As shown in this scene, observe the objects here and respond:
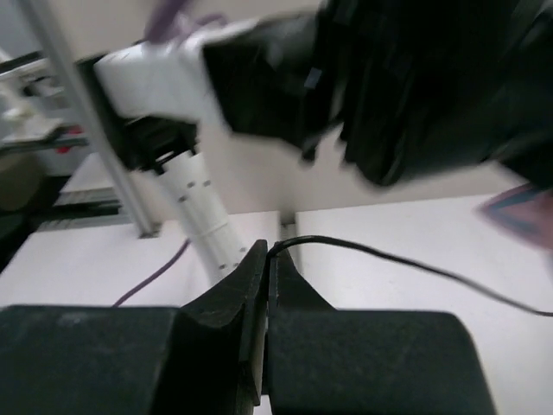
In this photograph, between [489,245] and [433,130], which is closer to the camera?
[433,130]

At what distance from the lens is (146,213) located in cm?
74.0

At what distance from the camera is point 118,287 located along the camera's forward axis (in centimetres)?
66.5

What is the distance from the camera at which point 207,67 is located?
0.635 ft

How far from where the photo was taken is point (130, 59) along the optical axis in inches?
10.74

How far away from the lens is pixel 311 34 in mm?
166

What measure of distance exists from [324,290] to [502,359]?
11.26 inches

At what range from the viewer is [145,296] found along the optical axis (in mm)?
640

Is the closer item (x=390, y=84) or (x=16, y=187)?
(x=390, y=84)

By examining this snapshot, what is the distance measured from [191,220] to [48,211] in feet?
2.27

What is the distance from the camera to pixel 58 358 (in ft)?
0.10

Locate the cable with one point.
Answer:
(363, 249)

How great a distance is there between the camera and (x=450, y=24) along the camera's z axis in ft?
0.35

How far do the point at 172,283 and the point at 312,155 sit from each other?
0.56 m

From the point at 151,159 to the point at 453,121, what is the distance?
12.21 inches

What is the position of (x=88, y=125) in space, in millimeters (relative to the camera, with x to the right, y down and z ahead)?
(-346, -140, 595)

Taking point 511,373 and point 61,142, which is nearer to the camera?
point 511,373

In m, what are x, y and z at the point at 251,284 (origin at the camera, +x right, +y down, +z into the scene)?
(-0.009, 0.022, 0.093)
